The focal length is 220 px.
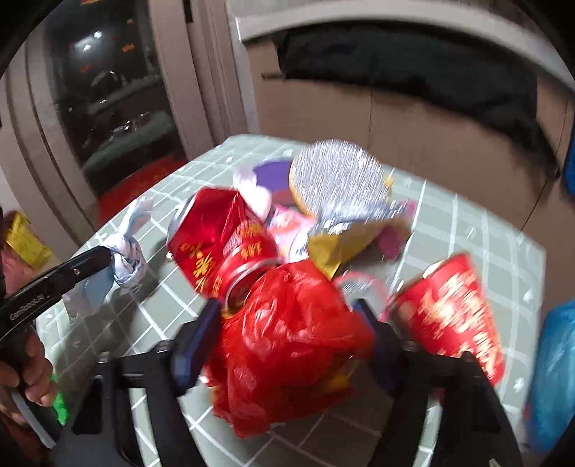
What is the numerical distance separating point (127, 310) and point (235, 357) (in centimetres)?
17.9

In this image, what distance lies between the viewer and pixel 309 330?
0.253 feet

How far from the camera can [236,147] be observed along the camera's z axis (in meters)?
0.401

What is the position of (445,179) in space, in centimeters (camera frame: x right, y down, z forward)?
(35.3, -14.2, 38.1)

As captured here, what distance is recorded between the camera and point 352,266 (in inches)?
7.43

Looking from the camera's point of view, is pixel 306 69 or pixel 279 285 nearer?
pixel 279 285

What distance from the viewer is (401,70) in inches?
11.47

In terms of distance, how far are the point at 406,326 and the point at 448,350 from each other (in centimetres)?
3.1

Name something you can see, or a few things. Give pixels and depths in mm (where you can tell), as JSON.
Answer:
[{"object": "purple tin", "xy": [273, 172], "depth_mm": 249}, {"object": "blue bag", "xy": [553, 377]}, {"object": "red plastic bag", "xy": [288, 341], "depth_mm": 74}]

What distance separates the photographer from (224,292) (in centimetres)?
13.4

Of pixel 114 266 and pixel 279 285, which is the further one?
pixel 114 266

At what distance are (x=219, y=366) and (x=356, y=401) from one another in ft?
0.315

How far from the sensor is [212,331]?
8.8cm

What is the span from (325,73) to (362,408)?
25.32 inches

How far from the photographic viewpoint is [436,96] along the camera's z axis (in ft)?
0.916

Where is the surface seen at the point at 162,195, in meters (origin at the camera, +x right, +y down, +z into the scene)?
(-0.203, -0.079, 0.318)

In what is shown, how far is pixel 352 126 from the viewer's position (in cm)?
50.7

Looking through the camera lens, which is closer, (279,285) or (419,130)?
(279,285)
